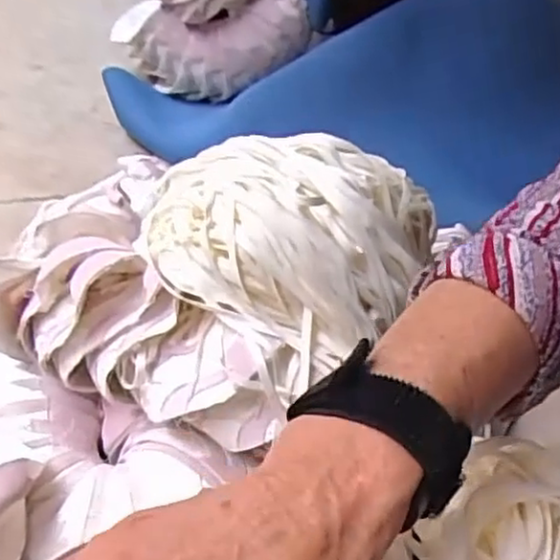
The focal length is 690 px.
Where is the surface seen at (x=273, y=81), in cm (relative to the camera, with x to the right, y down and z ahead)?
(-0.6, -39.8, 146.5)

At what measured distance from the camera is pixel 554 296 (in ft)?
0.81

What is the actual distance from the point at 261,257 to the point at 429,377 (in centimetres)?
39.0

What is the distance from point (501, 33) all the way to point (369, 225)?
848mm

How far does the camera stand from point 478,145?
4.583ft

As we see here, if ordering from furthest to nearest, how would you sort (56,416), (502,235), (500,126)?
(500,126) > (56,416) > (502,235)

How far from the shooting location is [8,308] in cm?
82.6

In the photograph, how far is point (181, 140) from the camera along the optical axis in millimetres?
1554

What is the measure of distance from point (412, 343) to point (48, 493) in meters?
0.56

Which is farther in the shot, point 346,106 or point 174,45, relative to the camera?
point 174,45

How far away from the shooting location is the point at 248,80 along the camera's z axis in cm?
155.9

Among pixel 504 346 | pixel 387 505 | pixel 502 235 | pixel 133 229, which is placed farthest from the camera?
pixel 133 229

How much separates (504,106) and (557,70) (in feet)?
0.38

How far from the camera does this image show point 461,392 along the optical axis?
22.4 centimetres

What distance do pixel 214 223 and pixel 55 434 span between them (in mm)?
310

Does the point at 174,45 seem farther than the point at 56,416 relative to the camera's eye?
Yes

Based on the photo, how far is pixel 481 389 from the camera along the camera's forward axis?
0.23 m

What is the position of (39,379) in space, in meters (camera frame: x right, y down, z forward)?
(-0.262, 0.113, 0.793)

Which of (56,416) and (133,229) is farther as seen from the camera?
(133,229)

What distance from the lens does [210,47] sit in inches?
61.98

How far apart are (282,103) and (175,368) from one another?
3.030ft

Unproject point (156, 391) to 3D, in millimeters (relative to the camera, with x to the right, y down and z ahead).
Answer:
(-115, 108, 668)

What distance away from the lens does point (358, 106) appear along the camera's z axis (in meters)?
1.42
